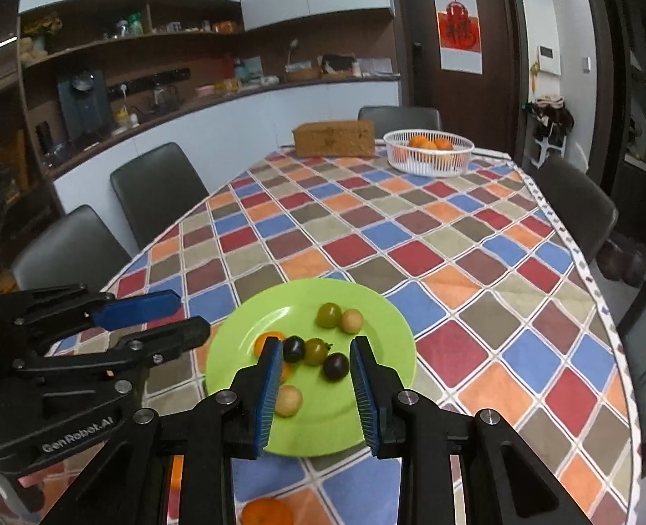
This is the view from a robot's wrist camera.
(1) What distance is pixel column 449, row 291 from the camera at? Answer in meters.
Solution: About 0.340 m
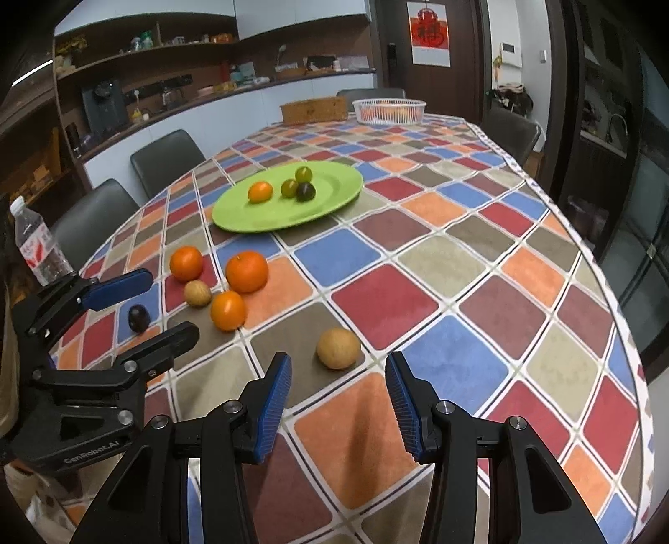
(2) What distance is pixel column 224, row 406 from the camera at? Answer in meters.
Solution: About 0.075 m
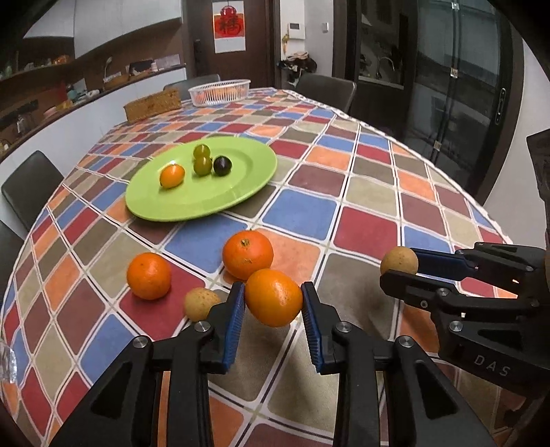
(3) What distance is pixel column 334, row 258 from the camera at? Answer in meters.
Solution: About 0.182 m
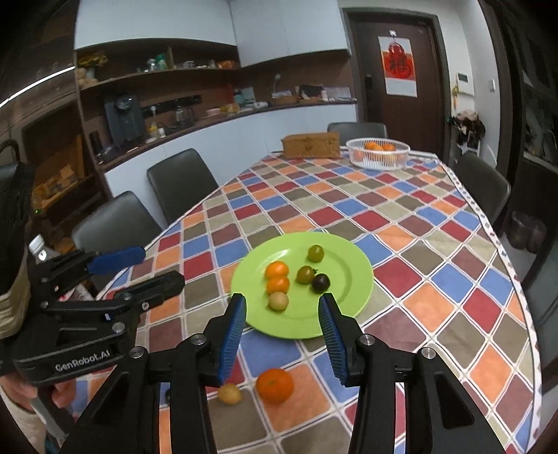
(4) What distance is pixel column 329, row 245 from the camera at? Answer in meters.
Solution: About 0.371 m
